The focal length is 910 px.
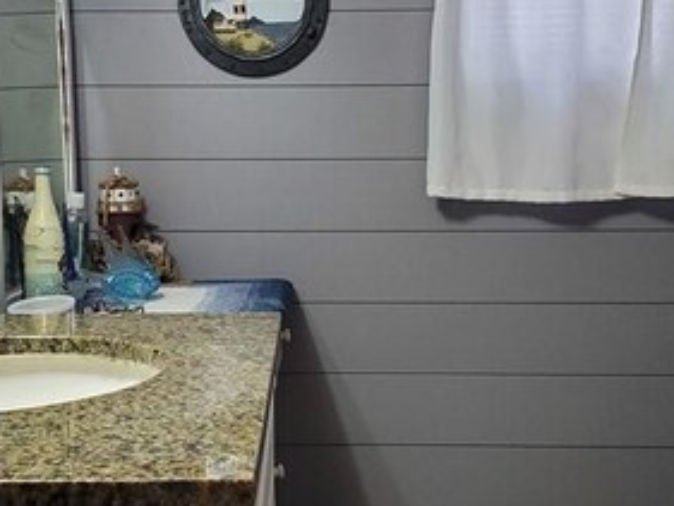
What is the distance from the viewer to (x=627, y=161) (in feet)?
7.85

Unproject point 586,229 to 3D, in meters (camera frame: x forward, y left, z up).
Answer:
(2.47, -0.67, 0.07)

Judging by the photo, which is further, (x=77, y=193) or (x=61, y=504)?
(x=77, y=193)

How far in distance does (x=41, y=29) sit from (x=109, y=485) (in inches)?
67.0

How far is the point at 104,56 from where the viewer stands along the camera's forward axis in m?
2.41

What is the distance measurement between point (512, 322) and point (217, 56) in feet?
3.50

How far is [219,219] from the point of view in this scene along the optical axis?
2.45m

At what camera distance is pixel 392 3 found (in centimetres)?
241

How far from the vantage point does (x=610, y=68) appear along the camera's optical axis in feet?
7.78

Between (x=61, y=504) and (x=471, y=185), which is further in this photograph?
(x=471, y=185)

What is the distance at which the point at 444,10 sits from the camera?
93.1 inches

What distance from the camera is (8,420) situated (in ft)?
2.79

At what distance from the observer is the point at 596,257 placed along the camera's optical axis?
2.49 m

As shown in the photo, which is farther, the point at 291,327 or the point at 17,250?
the point at 291,327

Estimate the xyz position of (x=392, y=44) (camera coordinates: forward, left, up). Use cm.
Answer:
(242, -15, 56)

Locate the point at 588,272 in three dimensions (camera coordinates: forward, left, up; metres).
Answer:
(2.49, -0.68, -0.05)

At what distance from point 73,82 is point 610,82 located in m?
1.41

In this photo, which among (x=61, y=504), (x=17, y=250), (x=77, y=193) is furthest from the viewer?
(x=77, y=193)

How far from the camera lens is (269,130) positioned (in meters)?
2.43

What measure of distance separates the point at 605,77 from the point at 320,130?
76cm

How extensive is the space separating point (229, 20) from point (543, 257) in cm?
105

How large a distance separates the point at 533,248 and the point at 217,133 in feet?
2.97

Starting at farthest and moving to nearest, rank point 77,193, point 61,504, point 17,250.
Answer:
point 77,193
point 17,250
point 61,504
